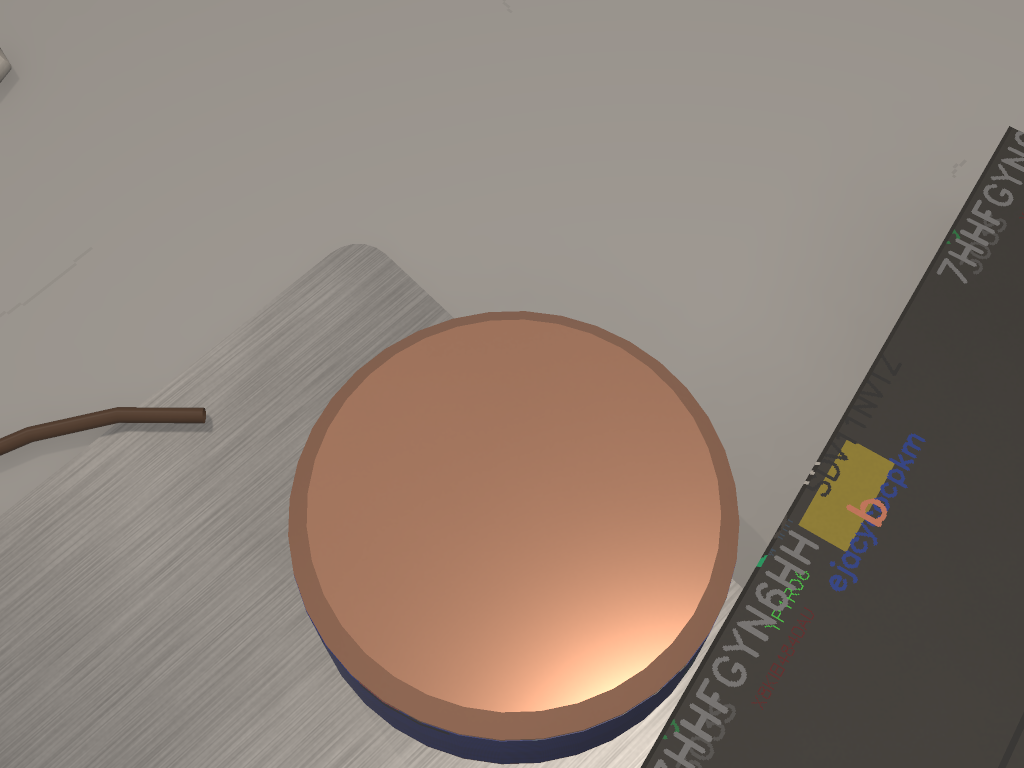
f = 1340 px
The straight-line distance between the spot at column 782, row 734 and the can located at column 513, row 535 is 59 millimeters.
The direct distance between the spot at column 569, row 330 and the spot at column 920, row 587 works out to 82 millimeters.
The segment joining the spot at column 855, row 46 and the spot at column 642, row 573 has a length of 165 millimeters.
The can located at column 513, row 535 sits 246 millimeters from the camera.
Measured from the camera, the spot at column 365, row 650 is 237 millimeters away.
In this image, the depth of the spot at column 855, row 46 is roughly 338 millimeters.
